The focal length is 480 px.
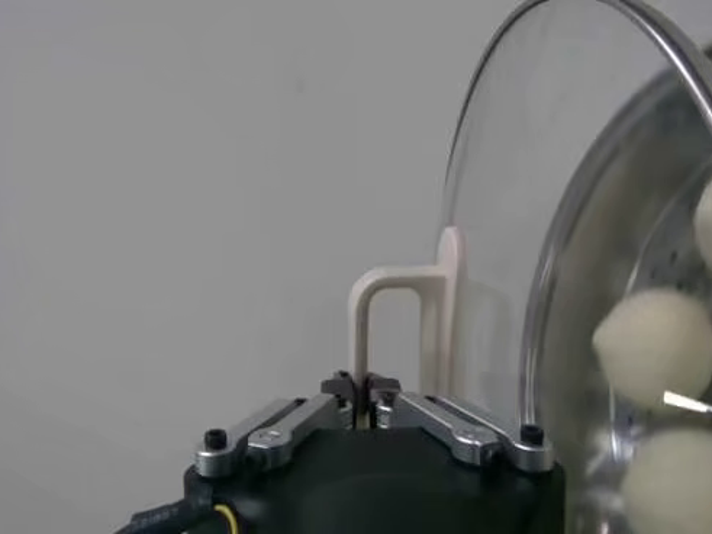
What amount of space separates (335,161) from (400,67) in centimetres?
12.8

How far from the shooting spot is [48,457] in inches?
22.86

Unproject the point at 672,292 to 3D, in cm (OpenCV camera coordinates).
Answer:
(20.5, 1.7, 31.7)

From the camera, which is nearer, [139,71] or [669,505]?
[669,505]

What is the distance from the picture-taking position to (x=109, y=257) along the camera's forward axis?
55.8 cm

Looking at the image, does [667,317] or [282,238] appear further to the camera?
[282,238]

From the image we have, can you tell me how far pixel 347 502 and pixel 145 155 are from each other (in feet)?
1.713

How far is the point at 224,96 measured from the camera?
0.542 meters

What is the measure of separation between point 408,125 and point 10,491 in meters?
0.675

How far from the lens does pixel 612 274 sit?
1.237ft

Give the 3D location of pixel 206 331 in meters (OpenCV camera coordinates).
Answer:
(-0.180, 0.077, 0.564)

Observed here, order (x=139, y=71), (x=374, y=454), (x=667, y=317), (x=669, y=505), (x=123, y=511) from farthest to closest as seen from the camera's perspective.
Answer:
(x=123, y=511)
(x=139, y=71)
(x=667, y=317)
(x=669, y=505)
(x=374, y=454)

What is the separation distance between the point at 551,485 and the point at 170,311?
0.503 meters

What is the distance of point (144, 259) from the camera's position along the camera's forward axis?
0.558 meters

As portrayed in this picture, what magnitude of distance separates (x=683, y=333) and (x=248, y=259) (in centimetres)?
42.0

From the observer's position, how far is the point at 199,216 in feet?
1.814

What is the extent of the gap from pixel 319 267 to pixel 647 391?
1.144 ft

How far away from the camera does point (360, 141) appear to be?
546 millimetres

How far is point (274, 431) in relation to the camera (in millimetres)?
164

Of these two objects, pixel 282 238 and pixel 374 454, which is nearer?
pixel 374 454

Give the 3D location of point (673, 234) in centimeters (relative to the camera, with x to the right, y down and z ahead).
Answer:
(21.7, -2.2, 33.4)

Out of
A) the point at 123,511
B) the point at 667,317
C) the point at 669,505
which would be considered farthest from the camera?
the point at 123,511

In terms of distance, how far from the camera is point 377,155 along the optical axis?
0.547 metres
